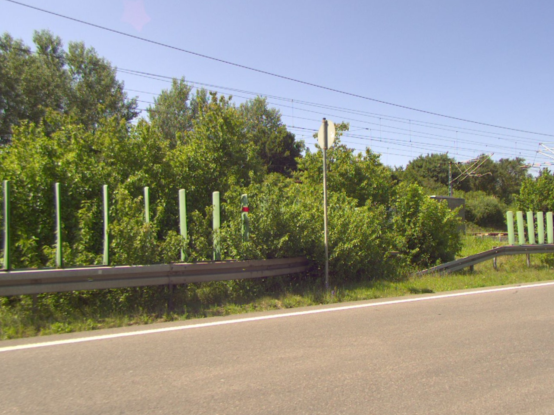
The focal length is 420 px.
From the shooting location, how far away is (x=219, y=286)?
25.1 feet

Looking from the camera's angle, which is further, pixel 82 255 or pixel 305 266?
pixel 305 266

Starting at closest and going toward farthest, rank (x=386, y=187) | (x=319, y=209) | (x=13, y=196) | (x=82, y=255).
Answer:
(x=82, y=255), (x=13, y=196), (x=319, y=209), (x=386, y=187)

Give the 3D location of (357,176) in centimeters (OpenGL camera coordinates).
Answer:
(274, 102, -1465)

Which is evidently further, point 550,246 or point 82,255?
point 550,246

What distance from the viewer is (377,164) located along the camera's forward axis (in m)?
15.7

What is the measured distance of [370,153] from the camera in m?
15.0

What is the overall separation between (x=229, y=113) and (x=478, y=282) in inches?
290

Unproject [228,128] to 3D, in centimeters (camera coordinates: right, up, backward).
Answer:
(-125, 196, -1098)

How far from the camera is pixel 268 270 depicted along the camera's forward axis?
26.3 feet

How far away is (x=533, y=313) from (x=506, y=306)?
0.53 meters

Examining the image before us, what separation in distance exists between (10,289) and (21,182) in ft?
12.0

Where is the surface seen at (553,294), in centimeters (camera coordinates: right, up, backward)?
(548, -166, -858)

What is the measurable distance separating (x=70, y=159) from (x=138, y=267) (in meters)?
4.23

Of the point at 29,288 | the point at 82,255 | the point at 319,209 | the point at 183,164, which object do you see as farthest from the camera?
the point at 183,164

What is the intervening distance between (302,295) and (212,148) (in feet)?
14.7

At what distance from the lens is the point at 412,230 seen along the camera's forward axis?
1356cm

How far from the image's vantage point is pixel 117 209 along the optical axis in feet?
23.2

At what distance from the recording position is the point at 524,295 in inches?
329

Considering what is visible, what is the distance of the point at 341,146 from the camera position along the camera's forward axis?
14735 mm

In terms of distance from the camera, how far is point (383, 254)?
36.4 ft

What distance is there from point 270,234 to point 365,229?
3169mm

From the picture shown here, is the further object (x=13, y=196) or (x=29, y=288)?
(x=13, y=196)
